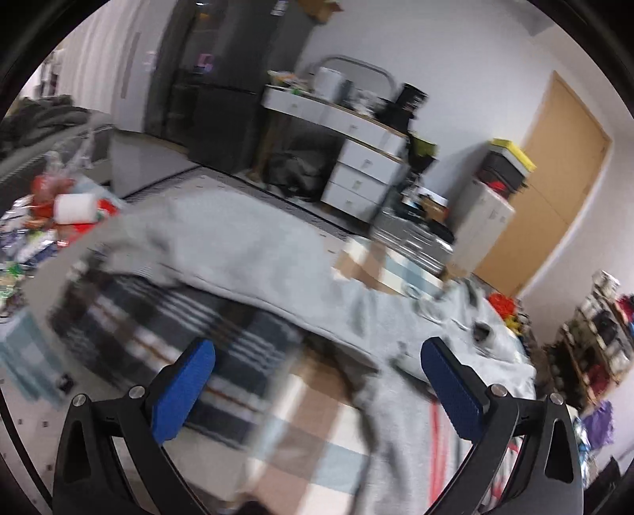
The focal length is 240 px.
**Question:** Estimate the camera's range to the spot at pixel <461, 256>. In m, please.
**Answer:** The spot at pixel <461, 256> appears at a camera distance of 1.35 m.

**Question:** I'd like to know the distance between the spot at pixel <241, 67> and the spot at pixel <392, 372>. In m, please.
**Answer:** As the crow flies, the spot at pixel <241, 67> to the spot at pixel <392, 372> is 1.74 m.

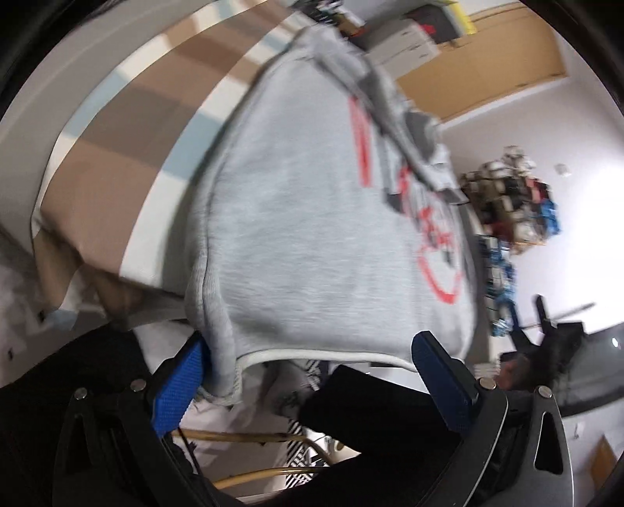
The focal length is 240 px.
**Question:** Estimate the camera's range to the spot at pixel <348, 173>. In m, please.
**Answer:** The spot at pixel <348, 173> appears at a camera distance of 0.20 m.

**Question:** I'd like to know the distance between the spot at pixel <362, 123> and the spot at pixel <325, 129>. In m, please.
**Answer:** As the crow flies, the spot at pixel <362, 123> to the spot at pixel <325, 129> is 0.09 m.

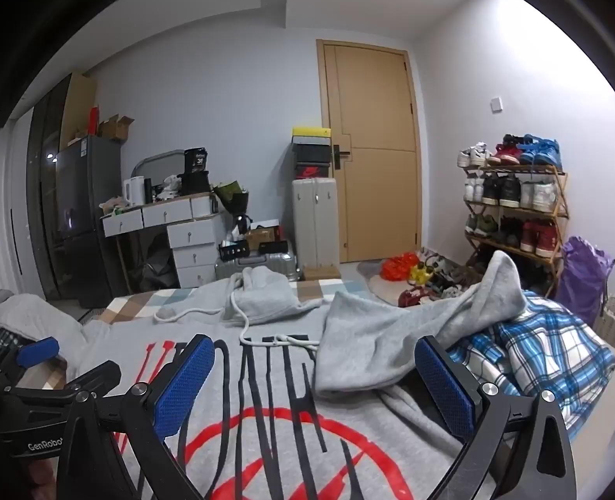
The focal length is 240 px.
**Question:** Estimate the camera's range to the spot at pixel <475, 127>. In m, please.
**Answer:** The spot at pixel <475, 127> appears at a camera distance of 1.24 m.

**Question:** I'd like to know the distance between the spot at pixel <460, 388> and the spot at pixel <385, 103>. In m, please.
**Answer:** As the crow flies, the spot at pixel <460, 388> to the spot at pixel <385, 103> is 2.25 m.

